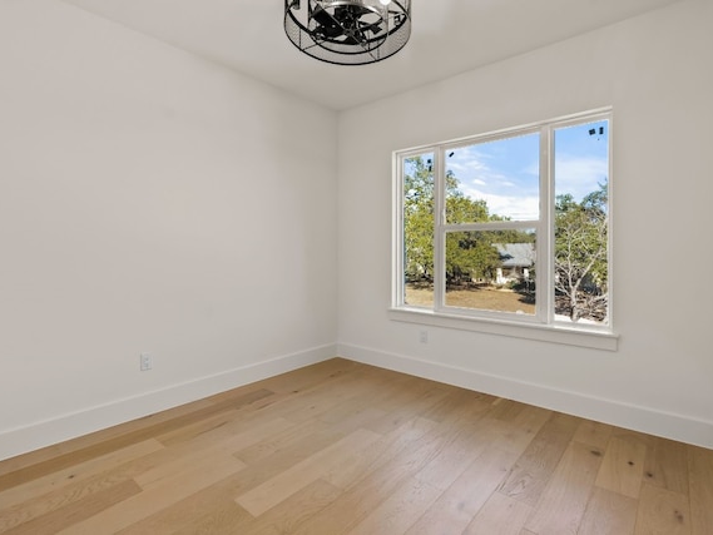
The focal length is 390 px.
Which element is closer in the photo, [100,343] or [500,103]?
[100,343]

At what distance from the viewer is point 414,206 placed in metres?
3.73

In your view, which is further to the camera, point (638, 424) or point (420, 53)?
point (420, 53)

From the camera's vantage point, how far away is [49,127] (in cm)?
233

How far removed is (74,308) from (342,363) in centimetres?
233

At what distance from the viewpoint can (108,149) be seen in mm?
2554

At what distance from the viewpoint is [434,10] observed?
7.91 ft

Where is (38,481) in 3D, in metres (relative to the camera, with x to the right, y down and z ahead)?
(-1.60, 1.08, 1.98)

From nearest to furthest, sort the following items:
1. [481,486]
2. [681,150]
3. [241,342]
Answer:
1. [481,486]
2. [681,150]
3. [241,342]

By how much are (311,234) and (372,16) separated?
2.18 metres

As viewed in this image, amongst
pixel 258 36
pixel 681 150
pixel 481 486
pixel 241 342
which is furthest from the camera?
pixel 241 342

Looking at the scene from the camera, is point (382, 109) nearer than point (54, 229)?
No

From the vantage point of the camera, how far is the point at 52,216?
7.69 ft

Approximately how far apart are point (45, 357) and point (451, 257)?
3.00 metres

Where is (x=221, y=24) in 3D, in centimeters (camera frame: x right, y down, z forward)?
(-90, -163, 260)

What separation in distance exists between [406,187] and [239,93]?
1704mm

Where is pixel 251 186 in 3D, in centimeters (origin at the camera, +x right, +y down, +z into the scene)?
(-91, -71, 338)

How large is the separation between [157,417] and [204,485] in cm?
102

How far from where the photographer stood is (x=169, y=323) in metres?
2.89

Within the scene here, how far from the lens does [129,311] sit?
268 centimetres

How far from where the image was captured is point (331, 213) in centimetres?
413

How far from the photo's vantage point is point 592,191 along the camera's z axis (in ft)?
8.92

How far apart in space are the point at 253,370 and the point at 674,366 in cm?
307
